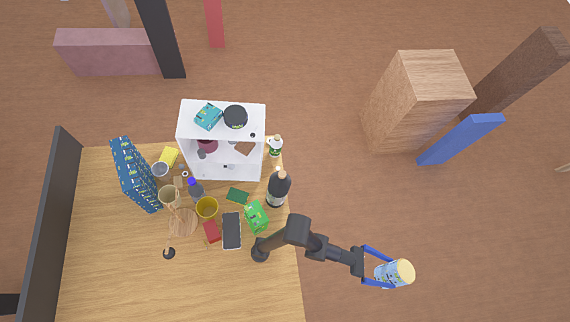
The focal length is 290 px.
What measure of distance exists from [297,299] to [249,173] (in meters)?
0.583

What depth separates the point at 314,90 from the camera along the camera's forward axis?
8.836 feet

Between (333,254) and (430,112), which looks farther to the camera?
(430,112)

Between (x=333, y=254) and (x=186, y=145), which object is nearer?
(x=333, y=254)

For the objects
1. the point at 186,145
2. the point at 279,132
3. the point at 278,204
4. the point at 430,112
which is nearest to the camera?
the point at 186,145

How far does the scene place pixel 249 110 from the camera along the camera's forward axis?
1.059m

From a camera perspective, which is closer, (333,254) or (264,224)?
(333,254)

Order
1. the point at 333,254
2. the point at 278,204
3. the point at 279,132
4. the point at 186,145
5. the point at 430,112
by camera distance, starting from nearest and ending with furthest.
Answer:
the point at 333,254
the point at 186,145
the point at 278,204
the point at 430,112
the point at 279,132

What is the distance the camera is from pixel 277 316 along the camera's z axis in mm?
1146

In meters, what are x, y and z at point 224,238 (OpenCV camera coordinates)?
(-0.255, 0.329, 1.239)

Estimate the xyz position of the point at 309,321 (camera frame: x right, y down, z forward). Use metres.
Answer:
(0.159, 1.046, 1.897)

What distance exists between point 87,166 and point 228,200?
0.649m

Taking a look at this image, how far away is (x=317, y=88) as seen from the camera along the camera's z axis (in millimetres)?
2710

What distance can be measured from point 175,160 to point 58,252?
0.558 meters

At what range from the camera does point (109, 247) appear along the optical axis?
1.180 metres

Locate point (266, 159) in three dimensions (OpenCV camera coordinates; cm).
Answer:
(-9.0, -0.8, 142.4)

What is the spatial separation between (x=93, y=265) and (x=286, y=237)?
91.2 cm

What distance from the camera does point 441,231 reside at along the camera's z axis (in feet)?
7.430

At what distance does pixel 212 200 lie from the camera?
1231mm

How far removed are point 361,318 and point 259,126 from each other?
1.601 metres

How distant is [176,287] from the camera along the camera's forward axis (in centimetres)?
114.8

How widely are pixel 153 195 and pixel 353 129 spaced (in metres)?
1.852

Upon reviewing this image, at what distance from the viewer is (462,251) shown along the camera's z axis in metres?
2.214
